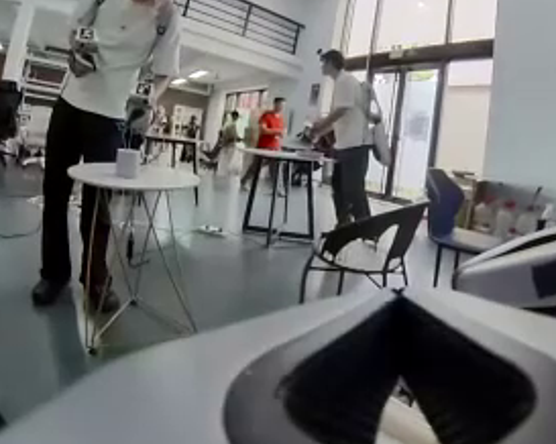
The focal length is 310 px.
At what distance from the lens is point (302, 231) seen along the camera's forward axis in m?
2.951

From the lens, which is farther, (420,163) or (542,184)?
(420,163)

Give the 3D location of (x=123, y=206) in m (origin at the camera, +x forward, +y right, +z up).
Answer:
(3.058, -1.485, 0.098)

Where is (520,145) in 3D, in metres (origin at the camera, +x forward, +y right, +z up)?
(2.709, 2.747, 0.780)

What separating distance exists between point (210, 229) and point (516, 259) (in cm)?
268.7

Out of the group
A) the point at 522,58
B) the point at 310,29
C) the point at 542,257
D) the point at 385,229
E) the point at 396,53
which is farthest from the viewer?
the point at 310,29

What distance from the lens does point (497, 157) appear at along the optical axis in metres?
2.976

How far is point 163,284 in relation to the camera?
1806 mm

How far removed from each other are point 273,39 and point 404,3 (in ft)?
9.126

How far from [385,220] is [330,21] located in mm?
5713

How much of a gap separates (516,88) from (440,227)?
2.609 metres

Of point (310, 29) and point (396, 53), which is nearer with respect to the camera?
point (396, 53)

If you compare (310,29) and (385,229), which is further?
(310,29)

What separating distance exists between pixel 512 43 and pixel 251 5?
4.914 m

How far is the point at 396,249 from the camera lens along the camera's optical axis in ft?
4.069

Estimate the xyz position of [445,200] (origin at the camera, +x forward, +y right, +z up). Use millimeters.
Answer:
(1649, 977, 95)

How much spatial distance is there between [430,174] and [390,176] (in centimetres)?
313.9

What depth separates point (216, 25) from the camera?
16.880 feet

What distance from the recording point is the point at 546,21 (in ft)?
6.898

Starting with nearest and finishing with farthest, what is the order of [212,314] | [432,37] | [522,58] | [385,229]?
[385,229]
[212,314]
[522,58]
[432,37]

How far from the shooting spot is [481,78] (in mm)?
3221

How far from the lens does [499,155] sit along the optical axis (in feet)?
9.665

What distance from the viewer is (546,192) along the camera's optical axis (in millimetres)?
2301
